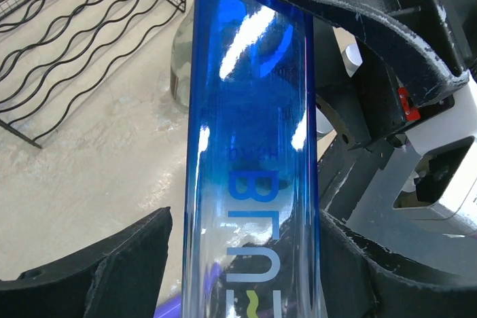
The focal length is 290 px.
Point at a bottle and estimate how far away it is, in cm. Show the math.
Location: (251, 223)
Edge pixels: (187, 163), (316, 163)
Span in the image = 316 - 187 = 129 px
Physical span ~ 5.5 cm
Depth = focal length * physical span / span in the image = 290 * 5.5 / 129 = 12.4 cm
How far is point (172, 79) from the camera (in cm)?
45.3
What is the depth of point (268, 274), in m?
0.114
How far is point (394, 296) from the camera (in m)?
0.062
